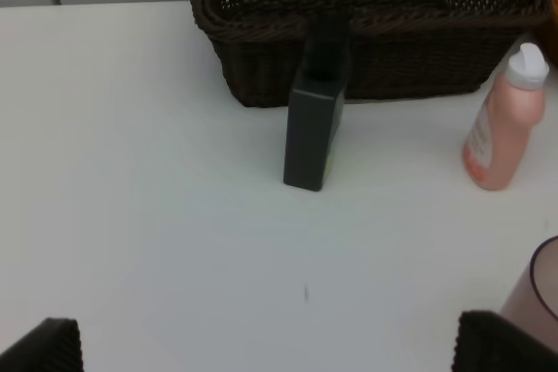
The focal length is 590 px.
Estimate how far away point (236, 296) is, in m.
0.42
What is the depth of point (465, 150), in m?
0.50
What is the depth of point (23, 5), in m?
0.67
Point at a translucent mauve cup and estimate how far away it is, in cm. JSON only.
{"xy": [531, 308], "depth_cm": 32.9}
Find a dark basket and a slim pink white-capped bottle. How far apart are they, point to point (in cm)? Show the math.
Dark basket: pixel (437, 18), depth ≈ 47.1 cm
Slim pink white-capped bottle: pixel (513, 107), depth ≈ 42.5 cm
Gap in the image plane ≈ 8.6 cm
Depth gap = 47.1 - 42.5 = 4.6 cm
Total distance = √(gap in the image plane² + depth gap²) = √(8.6² + 4.6²) = 9.8 cm
